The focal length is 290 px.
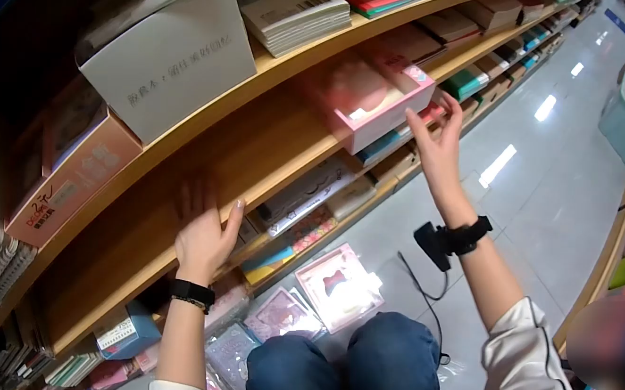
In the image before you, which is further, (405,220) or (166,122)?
(405,220)

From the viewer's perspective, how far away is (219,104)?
23.5 cm

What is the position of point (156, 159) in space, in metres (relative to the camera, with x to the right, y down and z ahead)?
(-0.139, -0.031, 0.229)

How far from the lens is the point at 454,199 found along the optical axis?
12.57 inches

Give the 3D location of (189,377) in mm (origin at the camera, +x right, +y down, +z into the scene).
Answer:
(-147, 213, 267)

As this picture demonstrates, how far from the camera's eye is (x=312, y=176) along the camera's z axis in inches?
23.33

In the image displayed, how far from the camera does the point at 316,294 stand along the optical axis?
74.0 centimetres

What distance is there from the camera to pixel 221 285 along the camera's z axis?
71.6 centimetres

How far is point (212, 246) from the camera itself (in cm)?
36.3

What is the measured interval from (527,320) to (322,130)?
394mm

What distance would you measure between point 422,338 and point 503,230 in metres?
0.653

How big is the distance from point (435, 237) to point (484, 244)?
73mm

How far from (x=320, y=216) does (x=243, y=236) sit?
10.67 inches

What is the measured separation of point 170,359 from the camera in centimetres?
27.0

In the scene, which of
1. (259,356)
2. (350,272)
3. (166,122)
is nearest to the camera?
(166,122)

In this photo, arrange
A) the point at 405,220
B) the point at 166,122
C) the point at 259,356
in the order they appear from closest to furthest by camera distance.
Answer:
the point at 166,122 < the point at 259,356 < the point at 405,220

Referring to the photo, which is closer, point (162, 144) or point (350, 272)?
point (162, 144)

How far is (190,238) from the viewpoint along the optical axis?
36.3 cm

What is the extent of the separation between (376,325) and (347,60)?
0.435 meters

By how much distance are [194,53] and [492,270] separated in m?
0.379

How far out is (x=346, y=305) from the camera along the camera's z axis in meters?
0.721

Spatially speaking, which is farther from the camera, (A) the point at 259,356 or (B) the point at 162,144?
(A) the point at 259,356

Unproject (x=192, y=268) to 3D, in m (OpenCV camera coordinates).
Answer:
(-0.156, 0.095, 0.345)
